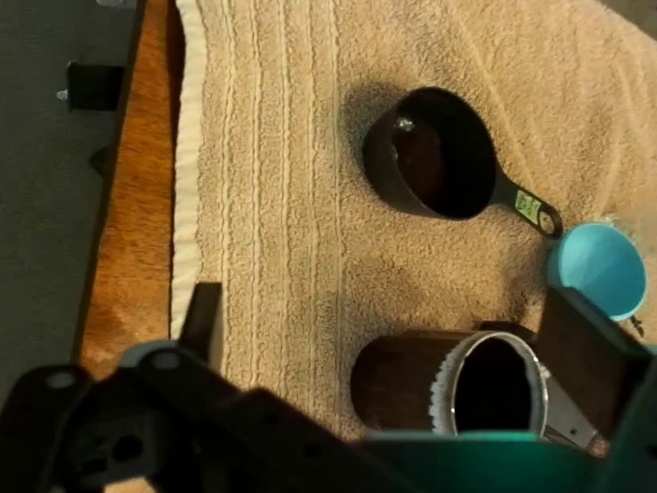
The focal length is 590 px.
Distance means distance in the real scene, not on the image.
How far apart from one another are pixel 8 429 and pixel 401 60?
14.46 inches

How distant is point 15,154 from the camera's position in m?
0.951

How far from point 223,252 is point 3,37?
0.884m

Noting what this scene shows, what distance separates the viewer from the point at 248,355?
1.062 ft

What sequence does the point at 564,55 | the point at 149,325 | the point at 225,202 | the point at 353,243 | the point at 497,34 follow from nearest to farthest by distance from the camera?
the point at 149,325, the point at 225,202, the point at 353,243, the point at 497,34, the point at 564,55

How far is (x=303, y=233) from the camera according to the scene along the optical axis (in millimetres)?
350

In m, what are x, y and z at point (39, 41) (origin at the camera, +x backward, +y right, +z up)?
(-0.989, -0.508, 0.362)

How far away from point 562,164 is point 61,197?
815mm

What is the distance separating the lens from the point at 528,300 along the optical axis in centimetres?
46.5

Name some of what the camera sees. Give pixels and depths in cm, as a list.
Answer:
- towel (280,174): 34.5 cm

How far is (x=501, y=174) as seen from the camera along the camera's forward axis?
1.309 feet

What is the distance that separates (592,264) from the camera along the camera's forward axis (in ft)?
1.476

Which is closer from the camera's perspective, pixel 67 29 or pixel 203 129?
pixel 203 129

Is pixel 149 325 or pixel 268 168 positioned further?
pixel 268 168

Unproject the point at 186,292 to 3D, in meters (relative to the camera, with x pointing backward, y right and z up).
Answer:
(-0.306, -0.075, -0.024)

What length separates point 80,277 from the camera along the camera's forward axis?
99.4 cm

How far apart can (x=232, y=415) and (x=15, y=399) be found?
0.129 feet

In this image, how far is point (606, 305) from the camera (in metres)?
0.439
